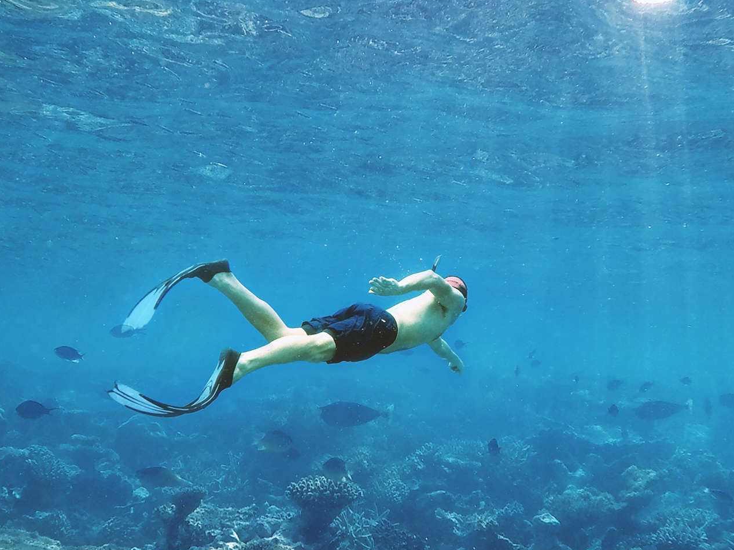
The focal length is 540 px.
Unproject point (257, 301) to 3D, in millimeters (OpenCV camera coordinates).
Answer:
(-1115, 273, 5278)

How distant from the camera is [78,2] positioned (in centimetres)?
1176

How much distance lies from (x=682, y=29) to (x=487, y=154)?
857 cm

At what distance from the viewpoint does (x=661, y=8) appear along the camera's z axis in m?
12.3

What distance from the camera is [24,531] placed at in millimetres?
9108

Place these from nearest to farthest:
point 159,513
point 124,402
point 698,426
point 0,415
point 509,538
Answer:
1. point 124,402
2. point 159,513
3. point 509,538
4. point 0,415
5. point 698,426

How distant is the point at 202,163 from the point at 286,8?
11.4 meters

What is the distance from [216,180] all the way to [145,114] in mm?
7253

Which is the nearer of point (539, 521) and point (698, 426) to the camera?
point (539, 521)

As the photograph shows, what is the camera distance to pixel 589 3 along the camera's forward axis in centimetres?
1226

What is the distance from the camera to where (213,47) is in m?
13.9

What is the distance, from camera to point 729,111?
16767 millimetres

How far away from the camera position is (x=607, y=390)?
41329 millimetres

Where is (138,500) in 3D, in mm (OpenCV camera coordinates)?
(-6423, 6313, 14198)

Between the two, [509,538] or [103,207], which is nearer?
[509,538]

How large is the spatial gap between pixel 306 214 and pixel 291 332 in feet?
84.7

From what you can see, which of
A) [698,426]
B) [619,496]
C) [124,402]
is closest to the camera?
[124,402]

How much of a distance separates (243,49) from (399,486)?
494 inches

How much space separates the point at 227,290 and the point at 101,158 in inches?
770

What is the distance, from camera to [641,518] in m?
15.0

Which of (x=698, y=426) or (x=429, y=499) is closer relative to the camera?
(x=429, y=499)

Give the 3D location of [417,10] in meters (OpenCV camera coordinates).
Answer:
(1.07, -5.94, 12.65)

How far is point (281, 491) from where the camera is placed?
14965 mm
